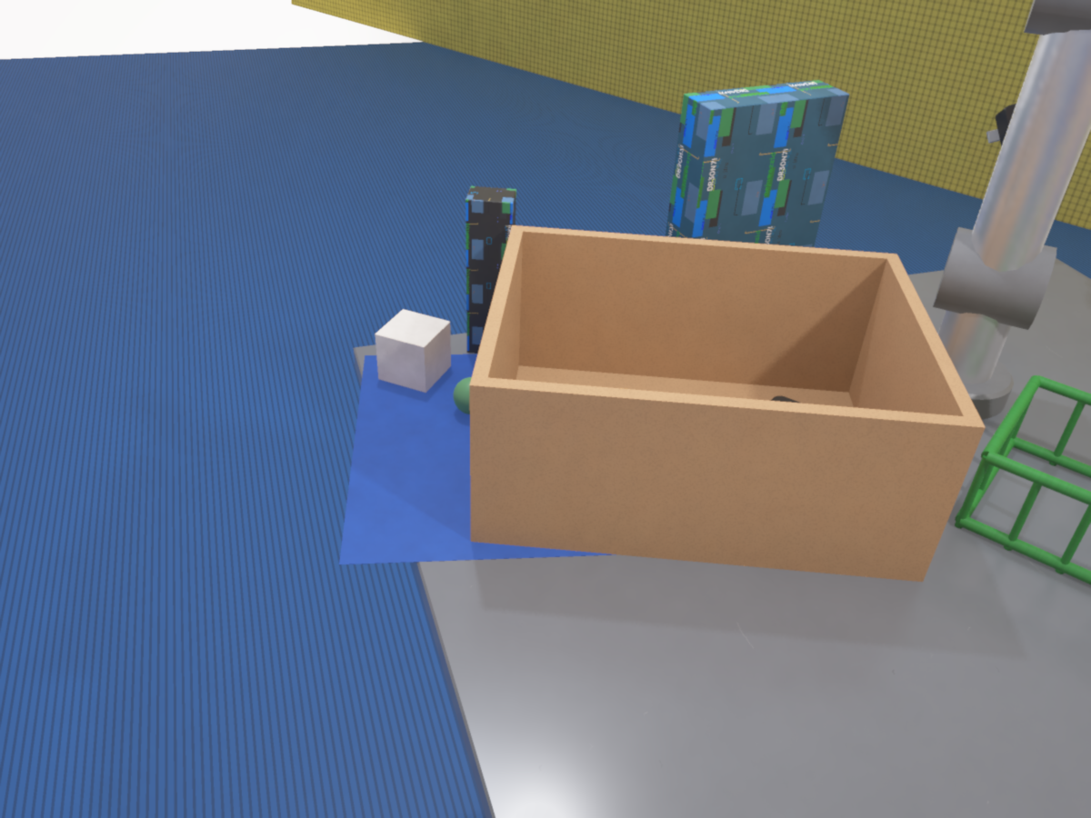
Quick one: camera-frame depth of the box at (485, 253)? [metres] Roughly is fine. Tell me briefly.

About 1.00 metres from the camera.

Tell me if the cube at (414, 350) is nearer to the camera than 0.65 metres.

no

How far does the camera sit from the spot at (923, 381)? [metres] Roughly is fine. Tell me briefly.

About 0.81 metres from the camera.

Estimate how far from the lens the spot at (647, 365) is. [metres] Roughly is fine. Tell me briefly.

Estimated at 1.04 metres.

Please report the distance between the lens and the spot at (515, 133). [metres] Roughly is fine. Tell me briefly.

3.98 metres, roughly.

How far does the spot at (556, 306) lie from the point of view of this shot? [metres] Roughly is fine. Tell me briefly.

Approximately 1.01 metres.

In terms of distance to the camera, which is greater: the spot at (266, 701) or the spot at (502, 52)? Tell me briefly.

The spot at (502, 52) is the farther one.

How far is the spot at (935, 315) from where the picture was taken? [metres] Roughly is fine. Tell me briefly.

Around 1.20 metres.

